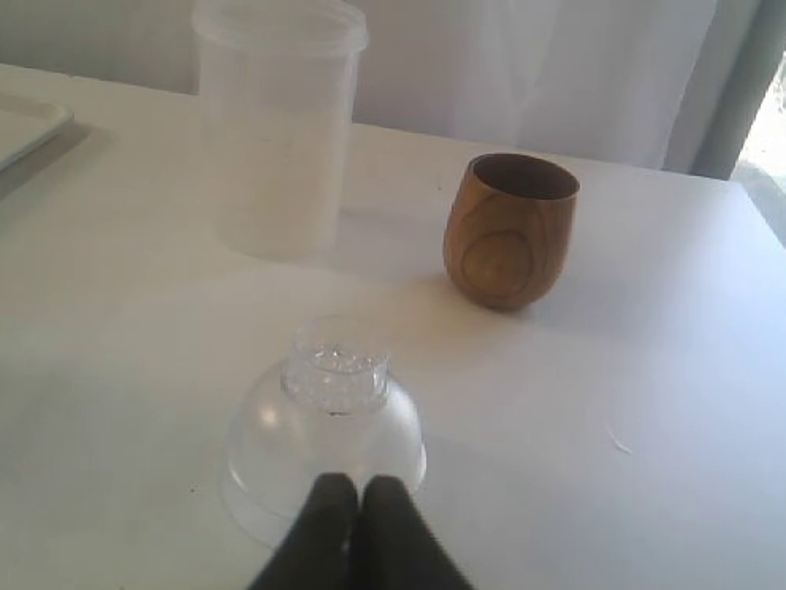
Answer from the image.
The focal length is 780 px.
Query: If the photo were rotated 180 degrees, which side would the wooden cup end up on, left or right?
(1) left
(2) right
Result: 1
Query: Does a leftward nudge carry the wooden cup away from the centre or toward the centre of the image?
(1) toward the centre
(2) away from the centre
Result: 1
